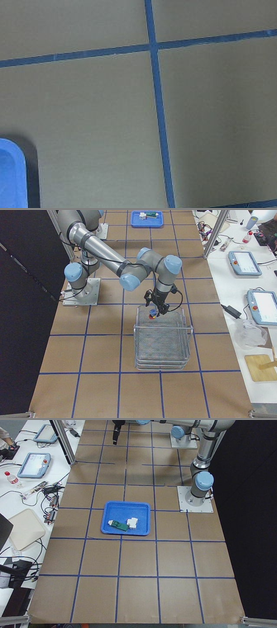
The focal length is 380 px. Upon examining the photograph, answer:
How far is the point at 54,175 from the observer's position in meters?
0.540

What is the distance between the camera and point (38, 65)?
1.846ft

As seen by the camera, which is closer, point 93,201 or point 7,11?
point 93,201

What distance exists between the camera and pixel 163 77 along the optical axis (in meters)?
0.546

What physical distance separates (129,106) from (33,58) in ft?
0.501

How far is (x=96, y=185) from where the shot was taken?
533 millimetres

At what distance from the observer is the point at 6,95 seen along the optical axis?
56.1 centimetres

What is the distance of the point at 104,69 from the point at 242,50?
19.8 centimetres

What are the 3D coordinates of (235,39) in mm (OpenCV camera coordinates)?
(138, -93, 545)

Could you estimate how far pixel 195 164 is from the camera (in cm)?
52.6

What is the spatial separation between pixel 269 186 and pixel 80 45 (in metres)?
0.332

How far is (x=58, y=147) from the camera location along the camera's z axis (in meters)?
0.545

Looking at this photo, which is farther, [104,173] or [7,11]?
[7,11]

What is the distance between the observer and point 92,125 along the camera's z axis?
1.788 feet

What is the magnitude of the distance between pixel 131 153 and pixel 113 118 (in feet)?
0.185

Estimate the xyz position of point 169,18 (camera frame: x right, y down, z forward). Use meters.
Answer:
(0.044, -0.122, 0.556)

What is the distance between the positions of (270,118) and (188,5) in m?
0.201

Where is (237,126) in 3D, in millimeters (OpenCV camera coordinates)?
(139, 32, 528)

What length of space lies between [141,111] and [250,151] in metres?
0.163

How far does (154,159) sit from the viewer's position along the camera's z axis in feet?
1.744
